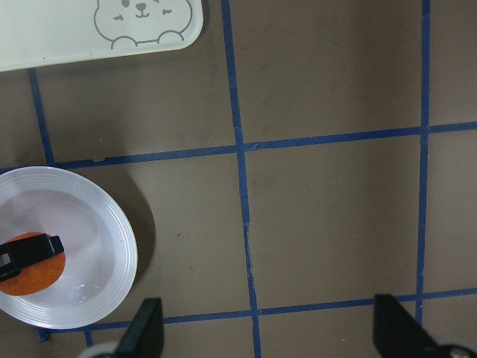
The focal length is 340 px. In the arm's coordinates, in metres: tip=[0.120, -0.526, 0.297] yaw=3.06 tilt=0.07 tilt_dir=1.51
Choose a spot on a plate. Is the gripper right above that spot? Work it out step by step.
Plate: at (101, 224)
Spot straight below the gripper: (249, 185)
Error right in the picture ~ -0.194 m
Error up in the picture ~ -0.046 m
Picture right, in the arm's axes = (cos(yaw), sin(yaw)) = (cos(3.06), sin(3.06)) = (-0.997, 0.082)
Picture up, in the arm's axes = (-sin(yaw), cos(yaw)) = (-0.082, -0.997)
Move = error right * picture right + error up * picture up = -0.194 * (-0.997, 0.082) + (-0.046) * (-0.082, -0.997) = (0.197, 0.030) m
Goal = tip + move = (0.120, -0.526) + (0.197, 0.030) = (0.317, -0.496) m
Length of the move = sqrt(0.197**2 + 0.030**2) = 0.199 m
Lined up (within 0.02 m)? 0.199 >= 0.02, so no
